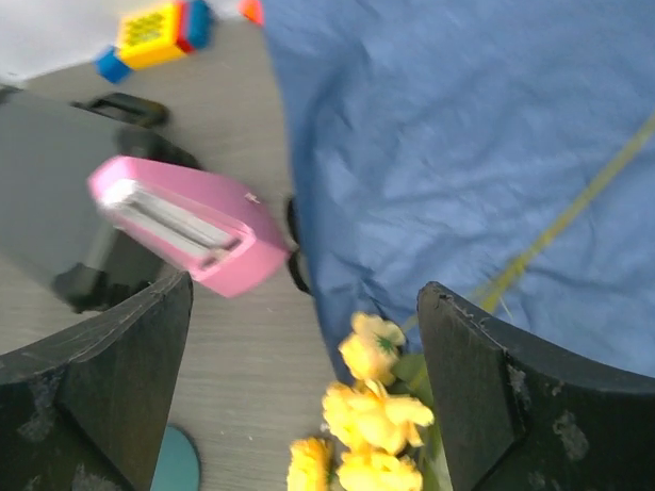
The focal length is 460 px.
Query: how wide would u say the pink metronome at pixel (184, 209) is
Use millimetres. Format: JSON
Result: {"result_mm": 97}
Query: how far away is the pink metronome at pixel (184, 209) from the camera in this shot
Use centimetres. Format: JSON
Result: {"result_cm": 40.5}
